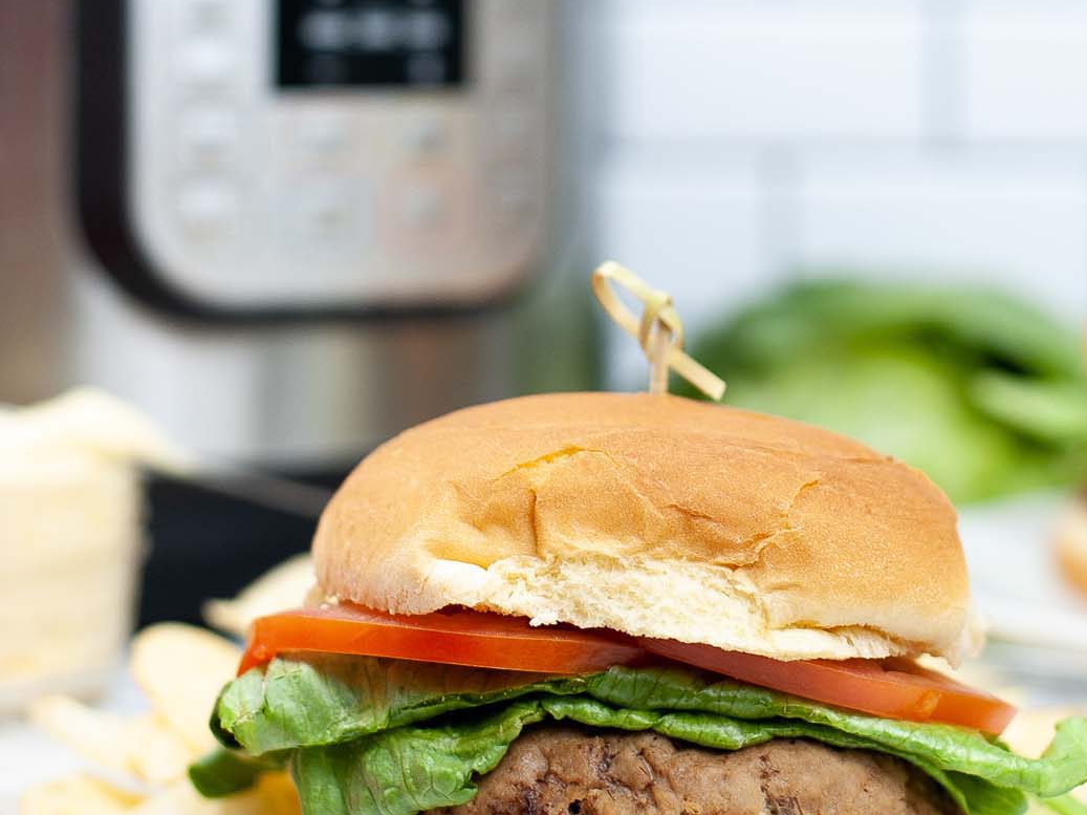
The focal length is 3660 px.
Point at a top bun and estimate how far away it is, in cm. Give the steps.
Position in the image: (654, 530)
Edges: (331, 501), (960, 558)
Span in pixels = sqrt((960 - 331)^2 + (558 - 501)^2) = 632 px
Actual span ≈ 10.3 cm
Depth = focal length * actual span / span in pixels = 3660 * 10.3 / 632 = 59.6 cm
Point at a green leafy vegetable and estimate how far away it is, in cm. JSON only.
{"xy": [463, 732], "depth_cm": 59.7}
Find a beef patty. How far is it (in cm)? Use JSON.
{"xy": [682, 812], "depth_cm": 59.1}
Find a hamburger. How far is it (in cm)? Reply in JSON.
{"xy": [631, 696], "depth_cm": 59.8}
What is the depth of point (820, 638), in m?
0.596
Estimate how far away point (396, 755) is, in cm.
59.5
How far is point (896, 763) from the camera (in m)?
0.611
